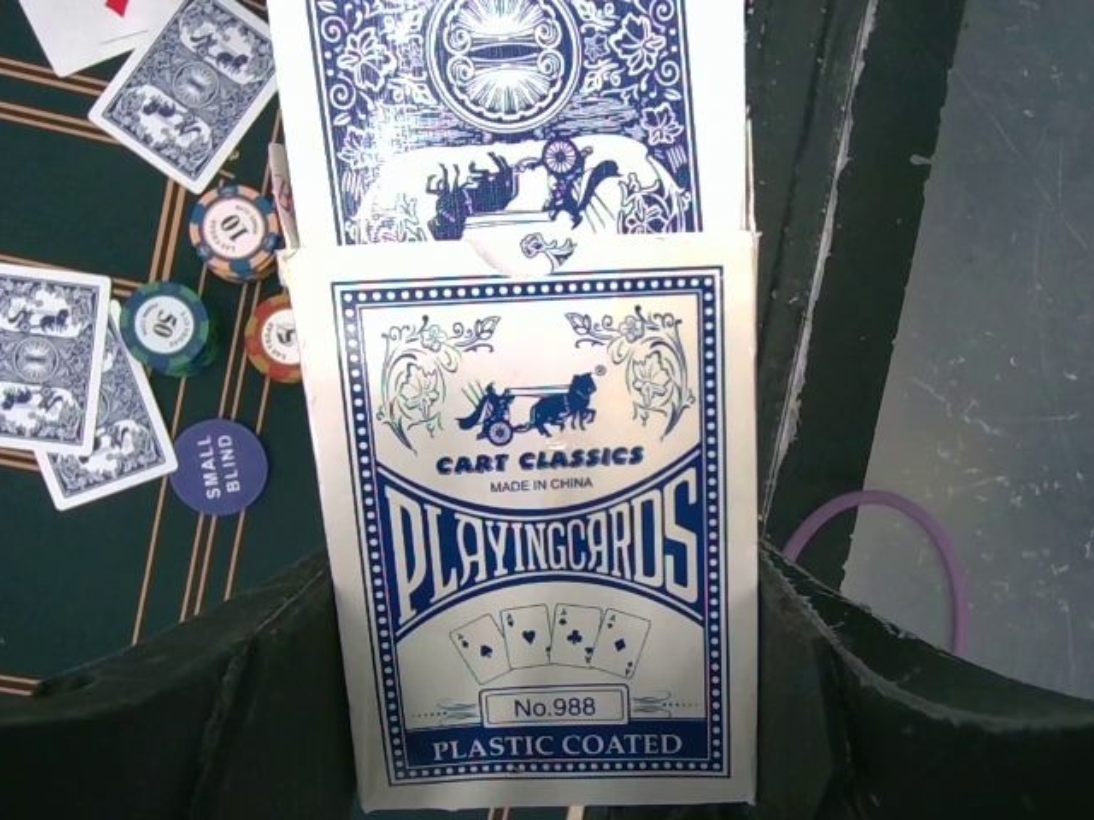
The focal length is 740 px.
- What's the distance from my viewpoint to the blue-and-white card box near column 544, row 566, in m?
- About 0.105 meters
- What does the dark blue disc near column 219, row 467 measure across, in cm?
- About 4.4 centimeters
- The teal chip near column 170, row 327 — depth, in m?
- About 0.333 meters
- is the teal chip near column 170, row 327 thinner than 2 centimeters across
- Nope
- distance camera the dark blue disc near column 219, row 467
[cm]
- About 35.6 centimeters
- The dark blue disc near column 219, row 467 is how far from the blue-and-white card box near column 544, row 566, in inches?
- About 12.1 inches
